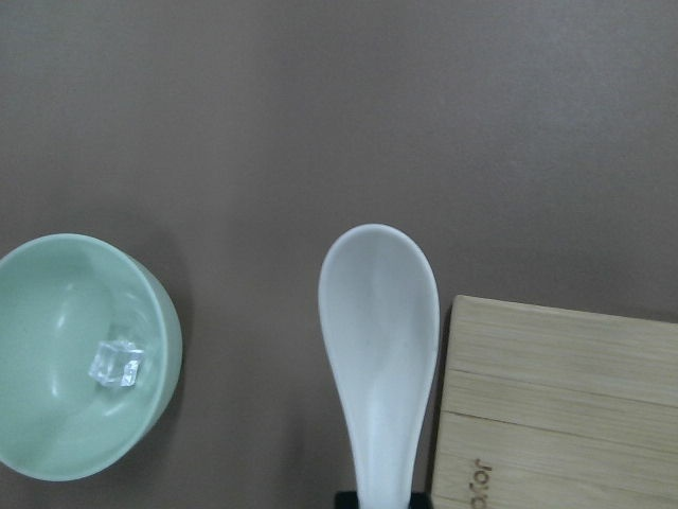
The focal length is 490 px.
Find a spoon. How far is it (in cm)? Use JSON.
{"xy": [377, 292], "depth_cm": 17.6}
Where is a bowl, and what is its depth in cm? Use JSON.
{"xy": [76, 297], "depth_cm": 31.8}
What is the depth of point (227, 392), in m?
0.308
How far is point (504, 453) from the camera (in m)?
0.258
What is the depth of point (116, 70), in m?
0.351
